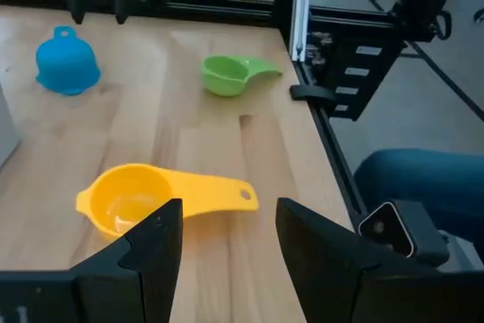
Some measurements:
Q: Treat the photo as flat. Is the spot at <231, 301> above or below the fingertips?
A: below
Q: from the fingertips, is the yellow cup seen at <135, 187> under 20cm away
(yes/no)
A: yes
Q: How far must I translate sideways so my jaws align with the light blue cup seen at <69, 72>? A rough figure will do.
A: 16cm to the left
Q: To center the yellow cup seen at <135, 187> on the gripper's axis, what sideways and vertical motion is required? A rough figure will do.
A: 6cm to the left; 4cm down
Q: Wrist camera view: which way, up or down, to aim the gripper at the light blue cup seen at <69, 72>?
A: up
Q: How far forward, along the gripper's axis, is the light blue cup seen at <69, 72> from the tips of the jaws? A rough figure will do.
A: ~25cm
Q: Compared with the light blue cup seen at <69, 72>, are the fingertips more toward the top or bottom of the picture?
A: bottom
